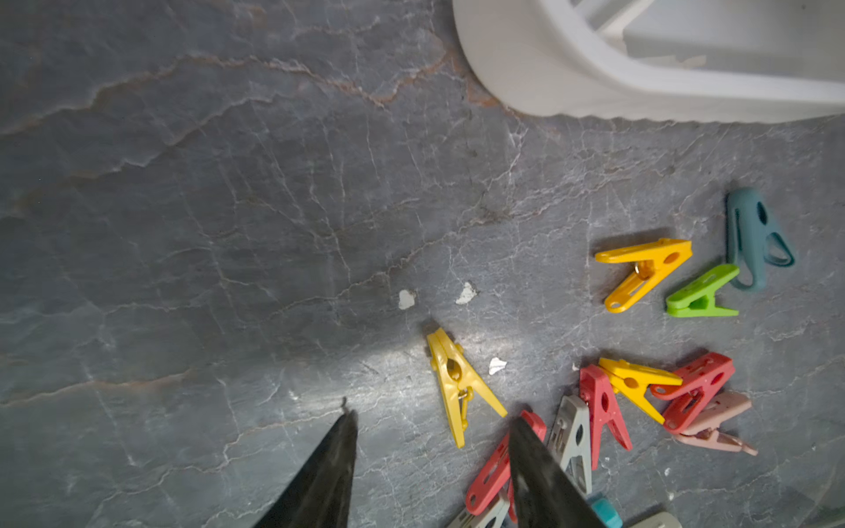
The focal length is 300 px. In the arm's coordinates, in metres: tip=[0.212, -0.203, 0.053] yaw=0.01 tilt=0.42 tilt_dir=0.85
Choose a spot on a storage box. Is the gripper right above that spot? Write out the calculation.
Storage box: pixel (549, 78)
Where the gripper would land: (401, 359)
Gap right in the image ≈ 0.041 m
Gap up in the image ≈ 0.103 m
Image right, in the arm's axes = (cos(yaw), sin(yaw)) = (cos(0.01), sin(0.01)) = (1.000, 0.010)
Image up, in the arm's axes = (-sin(yaw), cos(yaw)) = (-0.010, 1.000)
Move = gap right × image right + gap up × image up = 0.041 × (1.000, 0.010) + 0.103 × (-0.010, 1.000) = (0.040, 0.103) m
Target = tip + move = (0.212, -0.203) + (0.040, 0.103) = (0.252, -0.100) m
Length of the move = √(0.040² + 0.103²) = 0.110 m
Lined up (within 0.02 m)? 0.110 ≥ 0.02, so no
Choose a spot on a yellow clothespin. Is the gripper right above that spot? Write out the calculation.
Yellow clothespin: pixel (457, 384)
Where the gripper would land: (401, 359)
Gap right in the image ≈ 0.024 m
Gap up in the image ≈ -0.009 m
Image right, in the arm's axes = (cos(yaw), sin(yaw)) = (cos(0.01), sin(0.01)) = (1.000, 0.010)
Image up, in the arm's axes = (-sin(yaw), cos(yaw)) = (-0.010, 1.000)
Move = gap right × image right + gap up × image up = 0.024 × (1.000, 0.010) + (-0.009) × (-0.010, 1.000) = (0.024, -0.009) m
Target = tip + move = (0.212, -0.203) + (0.024, -0.009) = (0.236, -0.212) m
Length of the move = √(0.024² + (-0.009)²) = 0.026 m
Lined up (within 0.02 m)? 0.026 ≥ 0.02, so no
